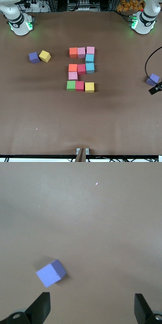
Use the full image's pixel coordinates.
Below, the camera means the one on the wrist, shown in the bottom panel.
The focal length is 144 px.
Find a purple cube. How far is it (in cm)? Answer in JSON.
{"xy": [51, 273], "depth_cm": 44.9}
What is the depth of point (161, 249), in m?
0.474
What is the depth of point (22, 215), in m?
0.488
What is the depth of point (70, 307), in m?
0.527
